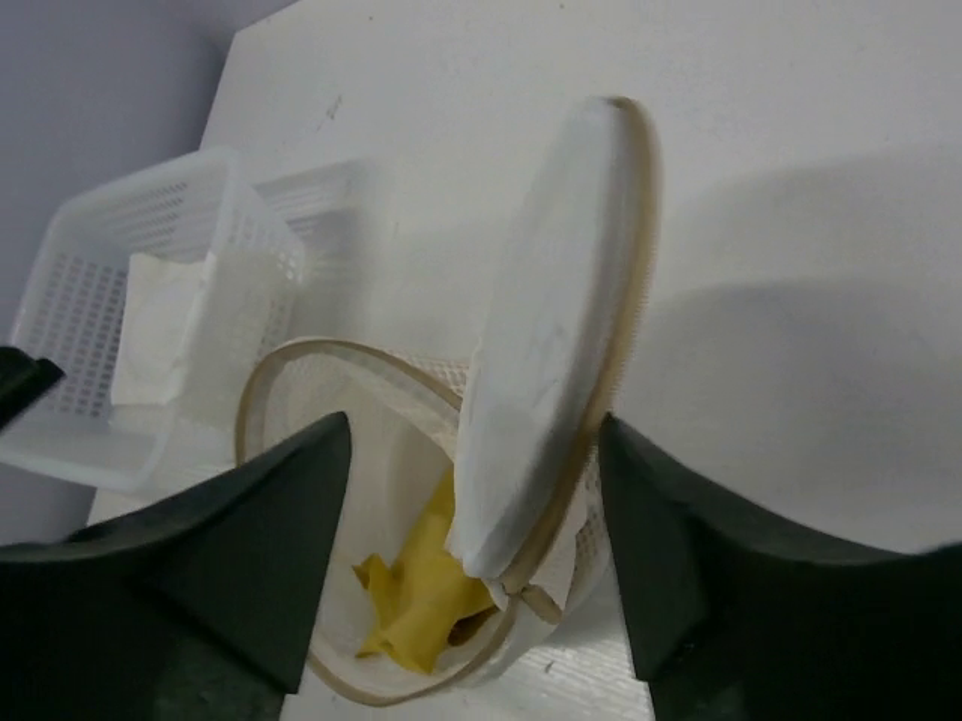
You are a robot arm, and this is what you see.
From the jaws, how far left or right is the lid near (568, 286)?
right by 2.5 cm
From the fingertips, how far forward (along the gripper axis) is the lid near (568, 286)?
3.0 cm
